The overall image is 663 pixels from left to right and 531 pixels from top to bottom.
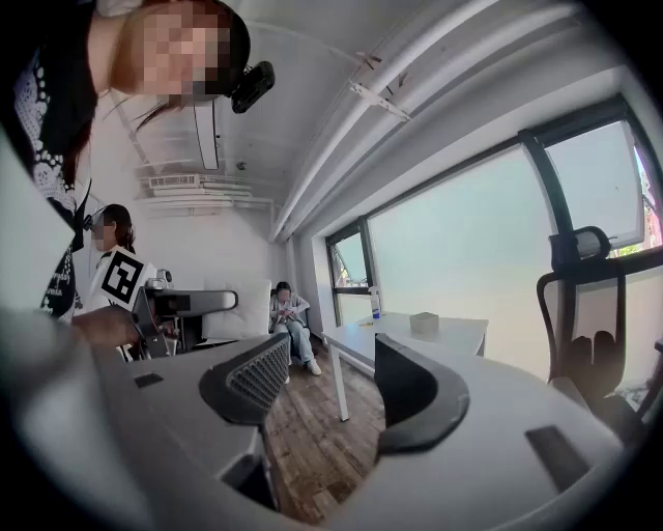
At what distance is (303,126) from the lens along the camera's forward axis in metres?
1.72

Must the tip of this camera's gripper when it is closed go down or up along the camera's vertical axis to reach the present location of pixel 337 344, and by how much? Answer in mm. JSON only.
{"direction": "down", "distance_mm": 381}

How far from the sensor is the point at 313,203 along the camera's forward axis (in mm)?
1639

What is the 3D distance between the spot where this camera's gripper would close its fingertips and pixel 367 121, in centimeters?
113.0

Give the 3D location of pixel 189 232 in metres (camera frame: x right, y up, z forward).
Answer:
(-2.682, 0.549, 2.326)

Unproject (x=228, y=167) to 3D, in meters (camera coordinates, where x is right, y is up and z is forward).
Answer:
(-1.722, 1.579, 2.108)

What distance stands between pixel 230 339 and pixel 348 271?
214.8 centimetres

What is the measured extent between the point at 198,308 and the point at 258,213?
10.626 ft

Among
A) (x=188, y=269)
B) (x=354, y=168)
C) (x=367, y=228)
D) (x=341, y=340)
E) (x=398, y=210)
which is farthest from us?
(x=188, y=269)

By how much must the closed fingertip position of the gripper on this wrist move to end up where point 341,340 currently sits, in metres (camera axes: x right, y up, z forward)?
(0.058, -0.357, 0.659)

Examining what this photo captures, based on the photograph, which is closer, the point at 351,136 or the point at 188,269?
the point at 351,136

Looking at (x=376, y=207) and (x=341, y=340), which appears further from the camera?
(x=376, y=207)

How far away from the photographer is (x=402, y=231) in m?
1.39

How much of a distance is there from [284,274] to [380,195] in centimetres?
233.3

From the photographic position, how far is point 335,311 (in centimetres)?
238.5

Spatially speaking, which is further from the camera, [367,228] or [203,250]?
[203,250]

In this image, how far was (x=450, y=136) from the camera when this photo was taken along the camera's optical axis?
614 mm

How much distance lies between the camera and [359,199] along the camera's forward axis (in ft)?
4.45

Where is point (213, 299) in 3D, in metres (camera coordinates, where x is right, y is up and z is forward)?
(-0.142, -0.045, 0.161)

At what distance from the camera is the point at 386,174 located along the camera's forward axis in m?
1.06

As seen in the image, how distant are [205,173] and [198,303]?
3204 mm

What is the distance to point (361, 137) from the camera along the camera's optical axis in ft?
2.75

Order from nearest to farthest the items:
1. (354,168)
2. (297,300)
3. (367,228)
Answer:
(354,168), (367,228), (297,300)

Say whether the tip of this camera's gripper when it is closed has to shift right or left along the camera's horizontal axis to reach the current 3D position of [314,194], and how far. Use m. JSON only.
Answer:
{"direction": "left", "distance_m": 0.162}

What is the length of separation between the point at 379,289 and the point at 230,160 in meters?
2.88

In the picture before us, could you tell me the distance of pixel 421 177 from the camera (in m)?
1.00

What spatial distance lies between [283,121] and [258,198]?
142.7cm
